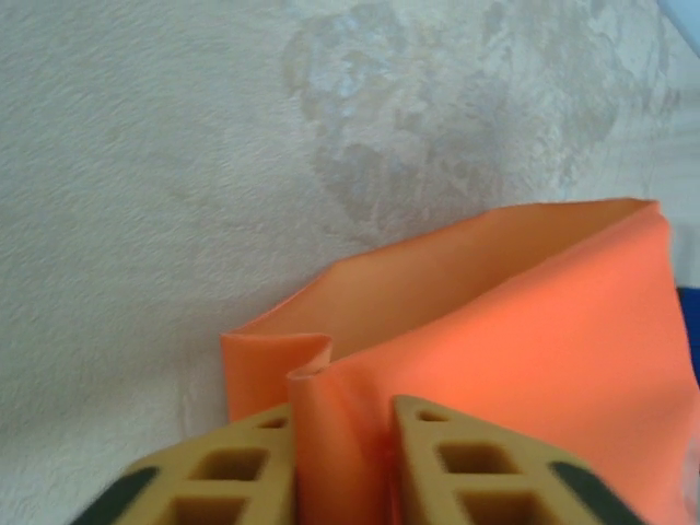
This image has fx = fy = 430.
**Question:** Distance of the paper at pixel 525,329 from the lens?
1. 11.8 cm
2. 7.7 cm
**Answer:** 1.

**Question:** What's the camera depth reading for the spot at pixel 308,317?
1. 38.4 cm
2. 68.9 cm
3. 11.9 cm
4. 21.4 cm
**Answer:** 3.

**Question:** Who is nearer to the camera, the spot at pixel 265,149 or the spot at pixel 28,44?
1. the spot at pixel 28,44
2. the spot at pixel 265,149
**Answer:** 1.

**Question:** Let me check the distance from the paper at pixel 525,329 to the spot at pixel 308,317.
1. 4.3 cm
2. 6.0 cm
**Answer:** 2.

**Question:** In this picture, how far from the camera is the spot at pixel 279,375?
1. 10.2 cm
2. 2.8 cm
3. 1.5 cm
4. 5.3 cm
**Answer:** 1.

